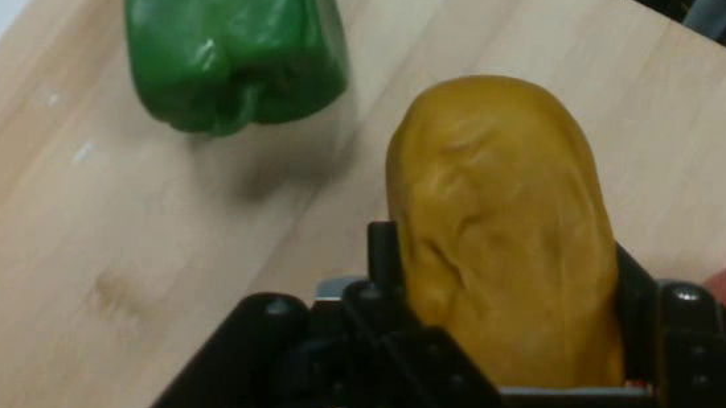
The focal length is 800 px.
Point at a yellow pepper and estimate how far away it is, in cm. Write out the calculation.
Pixel: (499, 211)
Endpoints: (401, 242), (608, 226)
Size in the image = sqrt((608 - 401)^2 + (242 - 226)^2) = 208 px
True size: about 4.0 cm
Distance = focal length * true size / size in the image = 800 * 4.0 / 208 = 15.4 cm
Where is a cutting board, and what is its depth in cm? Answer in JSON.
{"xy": [98, 235], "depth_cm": 29.9}
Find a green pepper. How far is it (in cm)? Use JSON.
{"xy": [237, 34], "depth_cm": 23.9}
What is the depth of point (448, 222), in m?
0.153
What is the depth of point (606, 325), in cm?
14.7
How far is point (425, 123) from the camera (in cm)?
16.4
